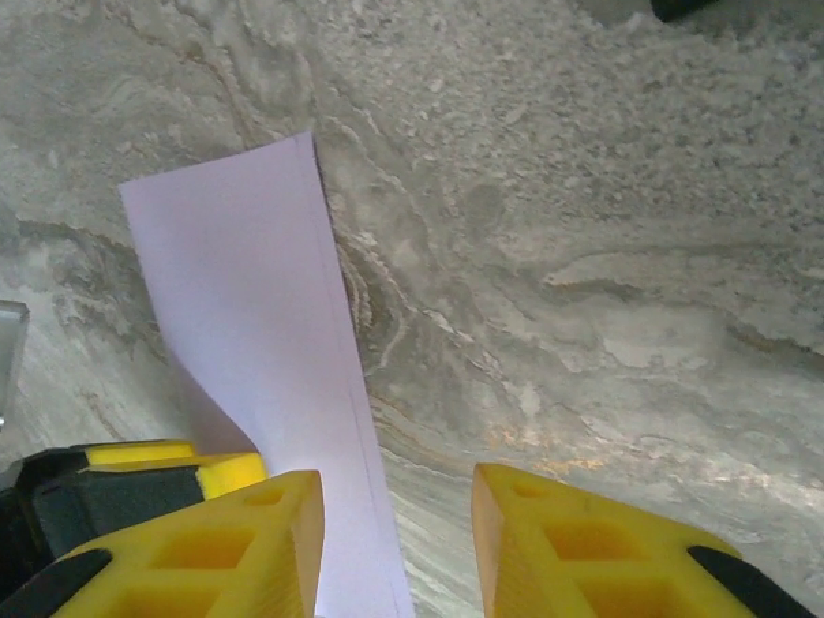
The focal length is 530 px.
Input: Would lining up on the lilac paper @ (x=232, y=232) mean heading right? Answer yes or no.
Output: No
Input: camera to the lilac paper distance pls
[mm]
Output: 201 mm
Input: Report the lilac paper's offset above or below the gripper's aim line in the tool frame. [mm]
Output: Up by 6 mm
